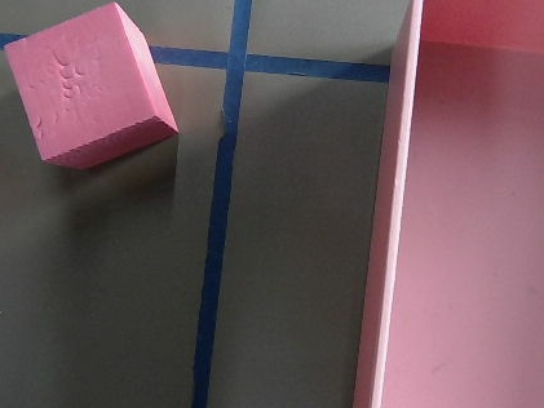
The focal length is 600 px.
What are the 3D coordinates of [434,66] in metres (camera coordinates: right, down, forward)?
(0.091, -0.078, 0.336)

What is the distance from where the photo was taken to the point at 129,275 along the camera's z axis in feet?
1.11

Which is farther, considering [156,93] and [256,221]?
[256,221]

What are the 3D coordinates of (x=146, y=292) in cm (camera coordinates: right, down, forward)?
(-7.1, 5.0, 34.0)

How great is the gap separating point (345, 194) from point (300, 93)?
0.206 ft

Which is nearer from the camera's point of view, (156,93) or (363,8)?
(156,93)

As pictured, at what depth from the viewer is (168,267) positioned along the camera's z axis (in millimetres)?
339

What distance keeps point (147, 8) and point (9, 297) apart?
0.19 metres

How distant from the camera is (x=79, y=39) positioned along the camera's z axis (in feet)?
0.93

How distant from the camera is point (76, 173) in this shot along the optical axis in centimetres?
34.2

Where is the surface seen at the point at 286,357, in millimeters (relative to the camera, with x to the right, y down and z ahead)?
(8, 84, 337)

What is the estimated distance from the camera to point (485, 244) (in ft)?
1.09

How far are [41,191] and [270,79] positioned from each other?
0.15 m

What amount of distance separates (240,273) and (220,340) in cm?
3.9

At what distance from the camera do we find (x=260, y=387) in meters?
0.34

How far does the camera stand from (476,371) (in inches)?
13.09

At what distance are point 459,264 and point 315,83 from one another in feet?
0.42

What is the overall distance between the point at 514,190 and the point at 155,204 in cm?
20.0

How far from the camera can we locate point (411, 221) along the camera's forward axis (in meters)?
0.33

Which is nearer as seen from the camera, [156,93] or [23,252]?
[156,93]

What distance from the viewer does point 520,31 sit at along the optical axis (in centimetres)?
31.2
